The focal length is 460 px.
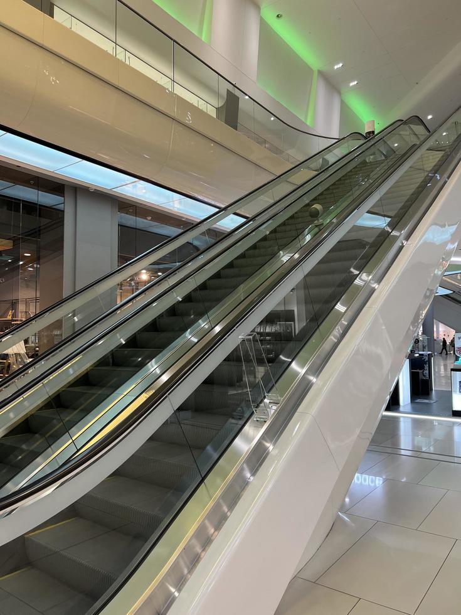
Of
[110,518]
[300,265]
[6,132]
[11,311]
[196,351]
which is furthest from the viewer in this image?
[11,311]

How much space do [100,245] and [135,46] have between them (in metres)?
3.28

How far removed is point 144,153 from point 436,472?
18.7ft

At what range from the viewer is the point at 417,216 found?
5.08 meters

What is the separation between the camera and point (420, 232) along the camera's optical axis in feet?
15.3

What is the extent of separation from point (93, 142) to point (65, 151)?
2.03 feet

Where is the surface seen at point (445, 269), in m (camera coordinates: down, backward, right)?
(-0.44, -5.32, 2.50)

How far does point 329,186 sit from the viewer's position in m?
5.83

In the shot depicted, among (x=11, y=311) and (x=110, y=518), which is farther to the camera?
(x=11, y=311)

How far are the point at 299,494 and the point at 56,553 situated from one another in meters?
1.25

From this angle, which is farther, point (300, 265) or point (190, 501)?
point (300, 265)

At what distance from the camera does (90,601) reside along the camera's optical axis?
6.20 ft

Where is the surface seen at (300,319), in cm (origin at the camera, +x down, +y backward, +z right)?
(9, -350, 53)

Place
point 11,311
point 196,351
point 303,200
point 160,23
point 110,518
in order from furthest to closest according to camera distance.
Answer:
point 160,23 → point 11,311 → point 303,200 → point 196,351 → point 110,518

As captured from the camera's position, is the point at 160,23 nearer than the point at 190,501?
No

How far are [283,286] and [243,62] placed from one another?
915 centimetres

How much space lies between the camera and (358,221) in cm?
471

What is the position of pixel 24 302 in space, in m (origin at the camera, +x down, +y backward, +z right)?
(-0.09, -7.69, -3.48)

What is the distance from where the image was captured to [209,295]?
3.76 metres

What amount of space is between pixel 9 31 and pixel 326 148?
5.80 m

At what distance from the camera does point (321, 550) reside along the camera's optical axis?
3480mm

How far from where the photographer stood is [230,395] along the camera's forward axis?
2729 millimetres

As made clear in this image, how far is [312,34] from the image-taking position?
12.3 metres
